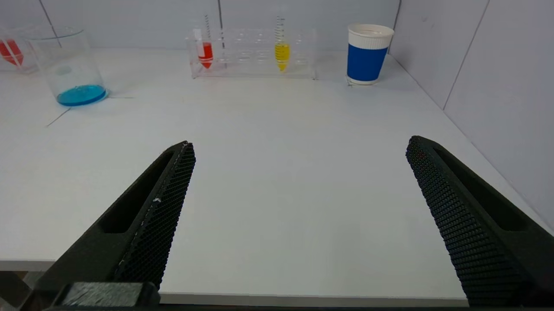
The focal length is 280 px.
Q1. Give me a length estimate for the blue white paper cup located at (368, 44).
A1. About 4.3 inches.

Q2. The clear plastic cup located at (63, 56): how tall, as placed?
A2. About 4.1 inches.

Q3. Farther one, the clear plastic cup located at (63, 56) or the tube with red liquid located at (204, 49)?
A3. The tube with red liquid.

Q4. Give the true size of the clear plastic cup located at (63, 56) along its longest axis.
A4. About 5.3 inches.

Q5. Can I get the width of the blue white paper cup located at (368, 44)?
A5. About 2.5 inches.

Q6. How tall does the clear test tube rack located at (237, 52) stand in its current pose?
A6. About 2.8 inches.

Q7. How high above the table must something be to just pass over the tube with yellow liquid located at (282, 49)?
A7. About 3.0 inches.

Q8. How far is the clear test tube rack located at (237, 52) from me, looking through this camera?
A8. About 22.1 inches.

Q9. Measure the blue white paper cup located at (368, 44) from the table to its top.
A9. About 3.5 inches.

